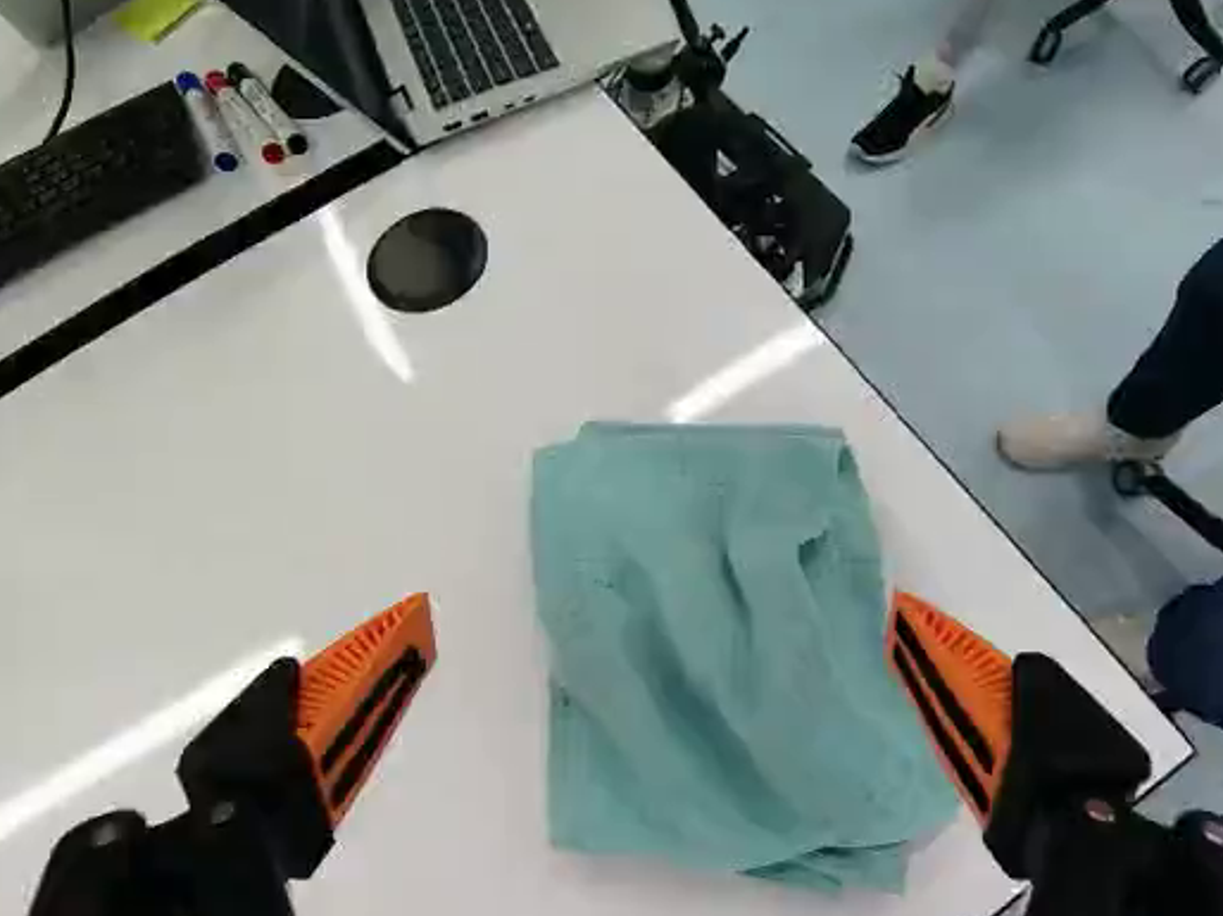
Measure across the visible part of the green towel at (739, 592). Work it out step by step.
Physical size: about 22.3 cm
Edge pixels: (730, 426), (755, 875)
Apparent size = sqrt((755 - 730)^2 + (875 - 426)^2) = 450 px
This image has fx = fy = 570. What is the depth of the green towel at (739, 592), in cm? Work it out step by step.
Depth = focal length * physical size / apparent size = 570 * 22.3 / 450 = 28.2 cm
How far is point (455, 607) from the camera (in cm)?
32.8
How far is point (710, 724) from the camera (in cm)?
26.6
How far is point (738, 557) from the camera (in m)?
0.283
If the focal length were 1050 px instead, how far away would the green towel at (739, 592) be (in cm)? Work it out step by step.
Depth = focal length * physical size / apparent size = 1050 * 22.3 / 450 = 52.0 cm
